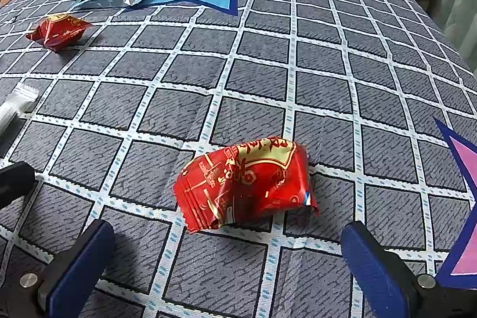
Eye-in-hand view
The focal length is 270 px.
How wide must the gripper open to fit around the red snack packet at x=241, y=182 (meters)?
0.029 meters
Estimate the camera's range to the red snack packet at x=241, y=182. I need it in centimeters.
10.1 centimeters
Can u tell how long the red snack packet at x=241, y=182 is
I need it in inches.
2.1 inches
